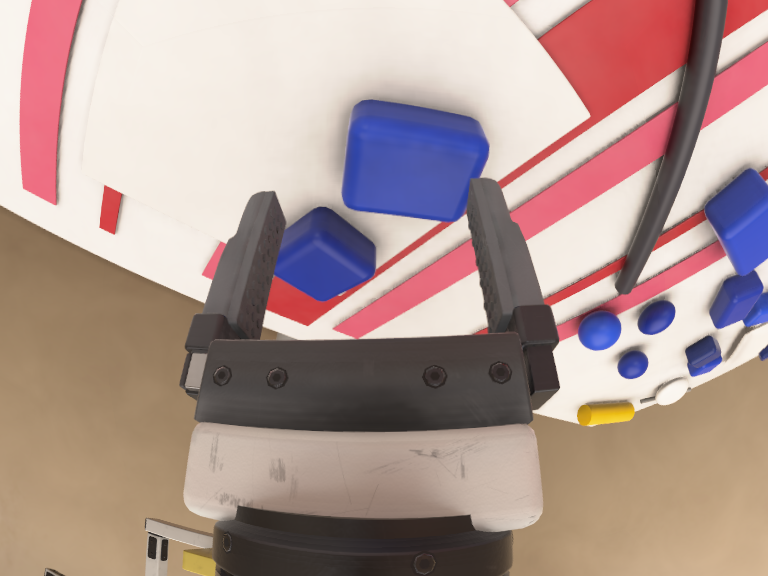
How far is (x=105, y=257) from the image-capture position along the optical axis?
0.226m

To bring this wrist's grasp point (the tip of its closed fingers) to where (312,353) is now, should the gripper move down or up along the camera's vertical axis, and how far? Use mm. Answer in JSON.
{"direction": "down", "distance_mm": 46}

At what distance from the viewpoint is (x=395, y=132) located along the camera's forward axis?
0.128 metres

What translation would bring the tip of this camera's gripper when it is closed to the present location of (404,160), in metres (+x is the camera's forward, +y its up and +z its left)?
(0.010, 0.019, -0.012)

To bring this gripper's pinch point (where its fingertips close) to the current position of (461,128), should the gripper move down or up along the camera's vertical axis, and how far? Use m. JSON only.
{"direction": "up", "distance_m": 0.033}

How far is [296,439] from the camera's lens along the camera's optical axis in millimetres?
61

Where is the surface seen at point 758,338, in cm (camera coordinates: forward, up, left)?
(33.2, -7.9, -58.3)

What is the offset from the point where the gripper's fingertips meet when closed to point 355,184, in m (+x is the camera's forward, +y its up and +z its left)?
(0.021, 0.012, 0.008)

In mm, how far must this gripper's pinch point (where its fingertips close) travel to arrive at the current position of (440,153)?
35

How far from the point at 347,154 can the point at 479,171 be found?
0.182 feet

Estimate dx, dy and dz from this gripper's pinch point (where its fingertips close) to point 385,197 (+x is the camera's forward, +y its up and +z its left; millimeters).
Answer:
(26, 7, -5)

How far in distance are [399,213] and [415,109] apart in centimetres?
4.8

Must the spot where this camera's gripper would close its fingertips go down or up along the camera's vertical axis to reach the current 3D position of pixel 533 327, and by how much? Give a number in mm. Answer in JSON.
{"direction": "down", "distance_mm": 42}

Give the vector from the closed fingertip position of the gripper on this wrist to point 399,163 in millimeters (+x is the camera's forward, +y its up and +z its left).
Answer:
(12, 18, -10)

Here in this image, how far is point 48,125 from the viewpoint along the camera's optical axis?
0.124 metres

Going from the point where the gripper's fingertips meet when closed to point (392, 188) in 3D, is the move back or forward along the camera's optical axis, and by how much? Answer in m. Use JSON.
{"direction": "forward", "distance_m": 0.022}

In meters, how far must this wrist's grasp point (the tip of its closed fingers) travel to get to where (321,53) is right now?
0.064

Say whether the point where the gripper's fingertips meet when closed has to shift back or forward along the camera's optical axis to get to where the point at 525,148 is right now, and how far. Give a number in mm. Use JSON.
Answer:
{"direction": "forward", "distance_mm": 28}

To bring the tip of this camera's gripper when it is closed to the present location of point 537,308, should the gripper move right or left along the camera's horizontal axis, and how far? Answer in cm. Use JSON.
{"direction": "right", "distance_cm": 4.2}

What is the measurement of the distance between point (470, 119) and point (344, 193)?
6.5cm
